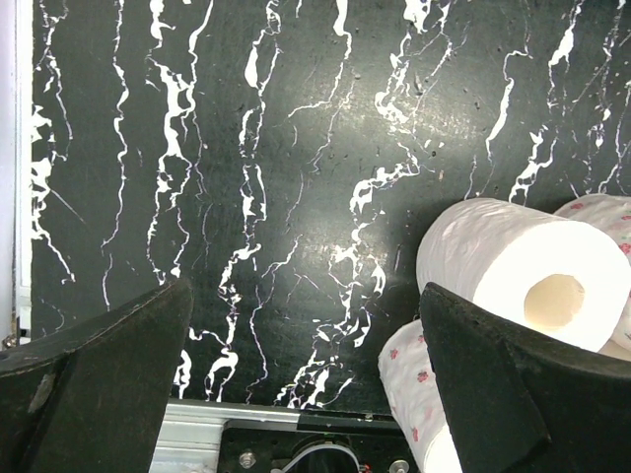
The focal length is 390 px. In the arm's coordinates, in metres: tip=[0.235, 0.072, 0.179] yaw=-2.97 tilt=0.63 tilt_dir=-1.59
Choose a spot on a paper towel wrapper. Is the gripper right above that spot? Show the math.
Paper towel wrapper: pixel (607, 212)
Going straight down, the gripper lands at: (279, 211)
Offset right in the picture: about 0.249 m
Offset up in the picture: about 0.003 m
Picture right, in the arm's axes = (cos(yaw), sin(yaw)) = (cos(-2.97), sin(-2.97)) = (-0.985, -0.171)
Picture up, in the arm's axes = (-sin(yaw), cos(yaw)) = (0.171, -0.985)
Move = offset right * picture right + offset up * picture up = 0.249 * (-0.985, -0.171) + 0.003 * (0.171, -0.985) = (-0.245, -0.046) m
New position = tip + move = (0.235, 0.072) + (-0.245, -0.046) = (-0.010, 0.026) m
Length of the move = sqrt((-0.245)^2 + (-0.046)^2) = 0.249 m
Lined up (within 0.02 m)? 0.249 >= 0.02, so no
